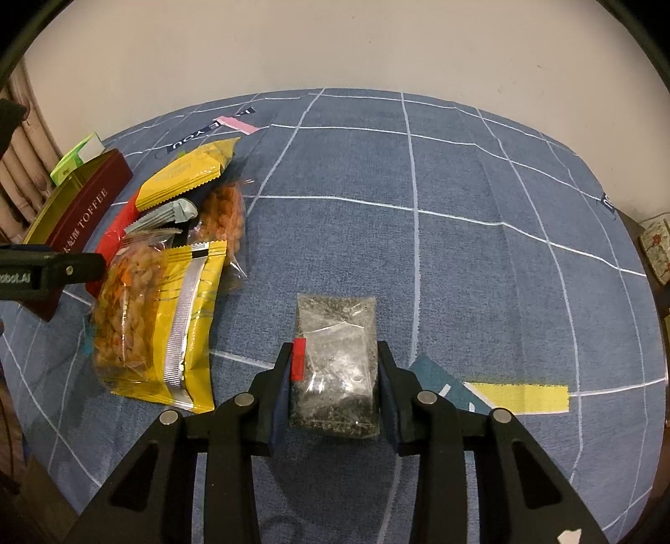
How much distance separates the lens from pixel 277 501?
8.9cm

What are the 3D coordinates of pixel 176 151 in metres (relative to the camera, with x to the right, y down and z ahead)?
(-0.209, -0.178, 0.264)

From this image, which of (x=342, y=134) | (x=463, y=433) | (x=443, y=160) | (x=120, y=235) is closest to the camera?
(x=463, y=433)

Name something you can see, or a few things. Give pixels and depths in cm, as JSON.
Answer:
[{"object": "blue grid-patterned tablecloth", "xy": [482, 260], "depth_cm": 15.2}]

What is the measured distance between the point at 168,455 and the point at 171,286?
0.106 m

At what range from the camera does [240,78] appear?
13.01 inches

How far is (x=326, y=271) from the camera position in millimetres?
153

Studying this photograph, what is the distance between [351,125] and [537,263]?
0.768 feet

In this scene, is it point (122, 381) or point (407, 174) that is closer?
point (122, 381)

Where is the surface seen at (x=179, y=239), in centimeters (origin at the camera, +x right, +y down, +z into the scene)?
(-10.5, -3.1, 15.2)

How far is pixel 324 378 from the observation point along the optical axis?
0.096 meters

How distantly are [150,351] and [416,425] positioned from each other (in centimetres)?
13.0

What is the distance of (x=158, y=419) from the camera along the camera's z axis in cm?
6.0

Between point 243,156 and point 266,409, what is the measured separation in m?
0.243

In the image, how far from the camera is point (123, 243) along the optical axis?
0.139 metres

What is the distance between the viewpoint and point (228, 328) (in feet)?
0.451

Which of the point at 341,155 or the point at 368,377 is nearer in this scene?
the point at 368,377

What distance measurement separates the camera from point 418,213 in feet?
0.575
